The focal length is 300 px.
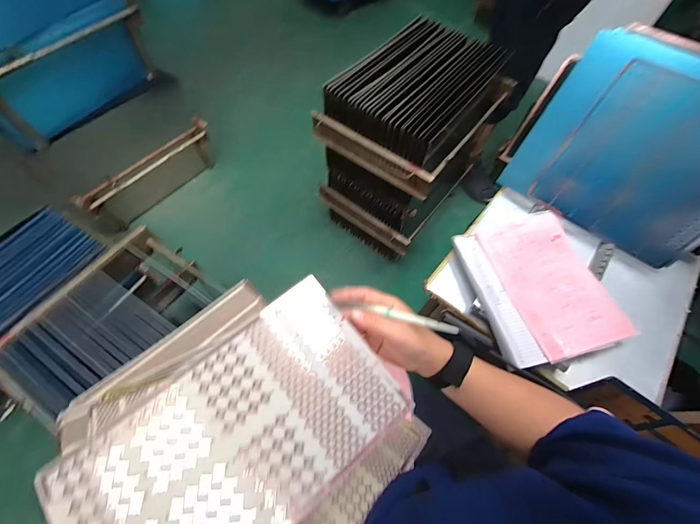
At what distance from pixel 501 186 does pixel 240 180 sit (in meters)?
1.090

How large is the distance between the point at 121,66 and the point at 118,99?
0.349ft

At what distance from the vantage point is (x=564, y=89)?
0.645m

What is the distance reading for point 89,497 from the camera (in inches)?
11.00

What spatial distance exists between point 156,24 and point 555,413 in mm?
2438

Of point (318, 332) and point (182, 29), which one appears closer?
point (318, 332)

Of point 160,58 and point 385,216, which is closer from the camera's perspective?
point 385,216

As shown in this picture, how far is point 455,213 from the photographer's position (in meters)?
1.382

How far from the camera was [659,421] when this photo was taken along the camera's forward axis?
0.482 meters

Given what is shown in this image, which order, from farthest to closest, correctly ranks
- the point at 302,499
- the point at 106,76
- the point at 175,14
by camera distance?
the point at 175,14, the point at 106,76, the point at 302,499

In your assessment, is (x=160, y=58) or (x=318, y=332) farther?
(x=160, y=58)

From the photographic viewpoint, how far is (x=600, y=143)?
0.649m

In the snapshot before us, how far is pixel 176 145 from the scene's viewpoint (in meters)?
1.252

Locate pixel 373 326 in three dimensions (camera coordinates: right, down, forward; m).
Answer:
(0.026, 0.073, 0.346)

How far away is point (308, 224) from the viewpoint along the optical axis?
1.342 m

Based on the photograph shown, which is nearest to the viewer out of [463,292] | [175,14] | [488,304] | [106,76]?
[488,304]

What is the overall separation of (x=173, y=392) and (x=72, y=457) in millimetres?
103

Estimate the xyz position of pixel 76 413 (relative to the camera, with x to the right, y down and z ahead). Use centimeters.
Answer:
(-48.7, 26.9, 54.1)

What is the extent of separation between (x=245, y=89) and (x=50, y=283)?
58.01 inches

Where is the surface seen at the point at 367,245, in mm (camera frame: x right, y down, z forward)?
(73, -68, 1273)

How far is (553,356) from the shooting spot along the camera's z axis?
559 mm

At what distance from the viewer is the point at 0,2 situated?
2.358 ft

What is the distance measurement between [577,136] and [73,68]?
1.356 meters
